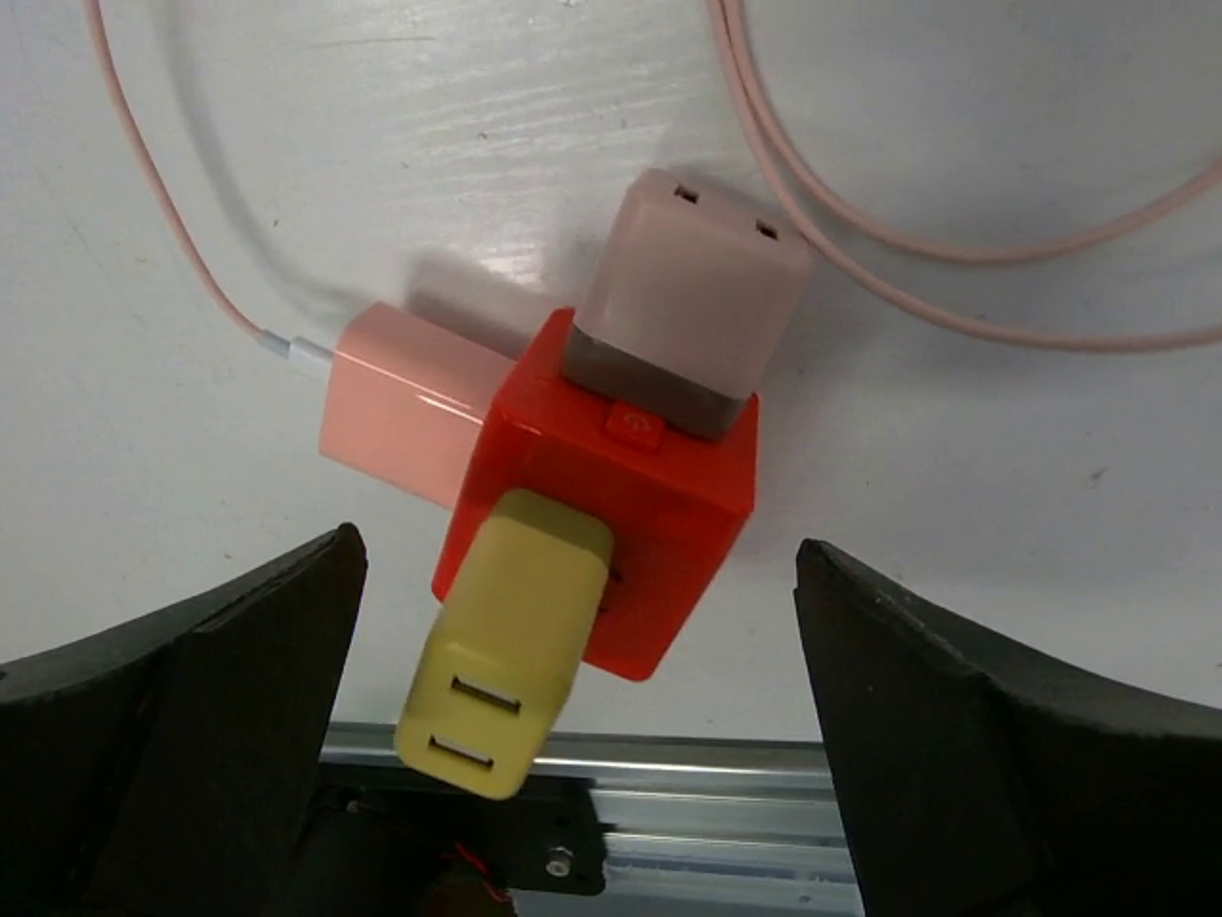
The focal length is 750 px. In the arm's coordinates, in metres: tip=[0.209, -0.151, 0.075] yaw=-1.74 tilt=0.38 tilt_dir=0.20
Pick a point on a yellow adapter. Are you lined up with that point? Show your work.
Yellow adapter: at (501, 650)
Going straight down, the gripper lands at: (578, 552)
Gap right in the image ≈ -0.007 m
Gap up in the image ≈ 0.002 m
Image right, in the arm's axes = (cos(yaw), sin(yaw)) = (cos(-1.74), sin(-1.74)) = (-0.168, -0.986)
Image up, in the arm's axes = (-sin(yaw), cos(yaw)) = (0.986, -0.168)
Move = gap right × image right + gap up × image up = -0.007 × (-0.168, -0.986) + 0.002 × (0.986, -0.168) = (0.003, 0.007) m
New position = tip + move = (0.209, -0.151) + (0.003, 0.007) = (0.212, -0.144) m
Length of the move = √(0.003² + 0.007²) = 0.008 m
Lined up (within 0.02 m)? 0.008 < 0.02, so yes
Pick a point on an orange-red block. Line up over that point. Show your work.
Orange-red block: at (650, 501)
Going straight down, the gripper lands at: (578, 552)
Gap right in the image ≈ 0.013 m
Gap up in the image ≈ 0.006 m
Image right, in the arm's axes = (cos(yaw), sin(yaw)) = (cos(-1.74), sin(-1.74)) = (-0.168, -0.986)
Image up, in the arm's axes = (-sin(yaw), cos(yaw)) = (0.986, -0.168)
Move = gap right × image right + gap up × image up = 0.013 × (-0.168, -0.986) + 0.006 × (0.986, -0.168) = (0.004, -0.014) m
New position = tip + move = (0.209, -0.151) + (0.004, -0.014) = (0.213, -0.165) m
Length of the move = √(0.004² + (-0.014)²) = 0.015 m
Already lined up (within 0.02 m)? 0.015 < 0.02, so yes
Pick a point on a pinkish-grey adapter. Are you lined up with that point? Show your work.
Pinkish-grey adapter: at (688, 302)
Going straight down, the gripper lands at: (578, 552)
Gap right in the image ≈ 0.017 m
Gap up in the image ≈ 0.042 m
Image right, in the arm's axes = (cos(yaw), sin(yaw)) = (cos(-1.74), sin(-1.74)) = (-0.168, -0.986)
Image up, in the arm's axes = (-sin(yaw), cos(yaw)) = (0.986, -0.168)
Move = gap right × image right + gap up × image up = 0.017 × (-0.168, -0.986) + 0.042 × (0.986, -0.168) = (0.039, -0.024) m
New position = tip + move = (0.209, -0.151) + (0.039, -0.024) = (0.248, -0.175) m
Length of the move = √(0.039² + (-0.024)²) = 0.046 m
Lined up (within 0.02 m)? 0.046 ≥ 0.02, so no
